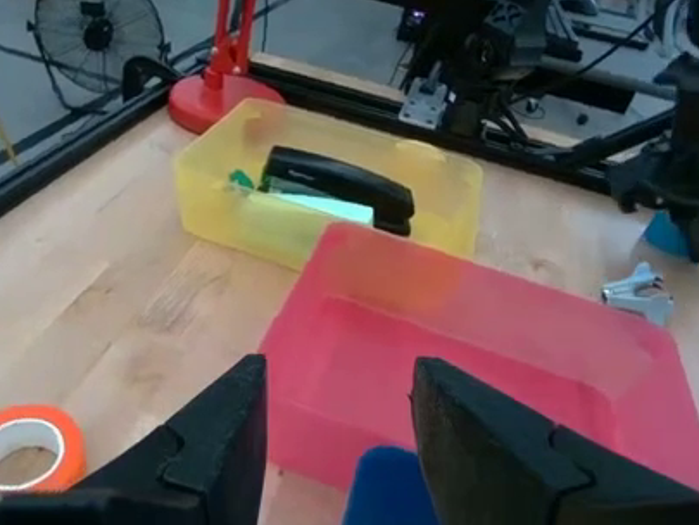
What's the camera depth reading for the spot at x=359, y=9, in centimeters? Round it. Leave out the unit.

441

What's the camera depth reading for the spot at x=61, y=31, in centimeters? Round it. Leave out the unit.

234

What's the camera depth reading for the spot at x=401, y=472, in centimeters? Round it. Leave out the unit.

28

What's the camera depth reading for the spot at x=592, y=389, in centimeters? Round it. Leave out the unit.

45

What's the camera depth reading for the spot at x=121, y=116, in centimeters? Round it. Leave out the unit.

60

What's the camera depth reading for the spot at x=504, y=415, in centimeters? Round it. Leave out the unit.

8

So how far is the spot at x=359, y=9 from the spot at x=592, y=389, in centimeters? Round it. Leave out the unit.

447

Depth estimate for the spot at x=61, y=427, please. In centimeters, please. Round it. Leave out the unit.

28

